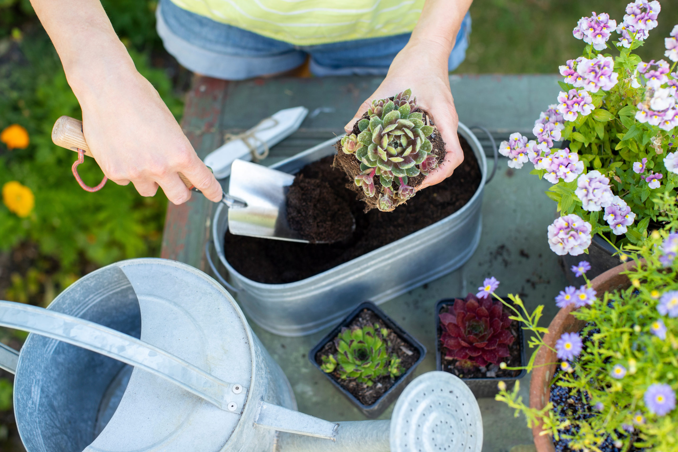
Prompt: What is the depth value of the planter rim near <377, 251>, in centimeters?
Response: 52 cm

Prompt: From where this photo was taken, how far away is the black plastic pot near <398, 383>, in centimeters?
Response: 53 cm

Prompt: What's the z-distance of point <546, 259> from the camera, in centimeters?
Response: 62 cm

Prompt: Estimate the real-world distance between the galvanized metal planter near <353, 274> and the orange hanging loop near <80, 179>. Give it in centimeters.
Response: 26 cm

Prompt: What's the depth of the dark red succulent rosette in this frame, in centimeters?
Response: 51 cm

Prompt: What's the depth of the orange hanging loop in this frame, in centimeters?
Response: 49 cm

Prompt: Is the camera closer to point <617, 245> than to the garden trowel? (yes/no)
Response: Yes

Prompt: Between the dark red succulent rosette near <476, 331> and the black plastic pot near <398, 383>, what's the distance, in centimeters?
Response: 9 cm

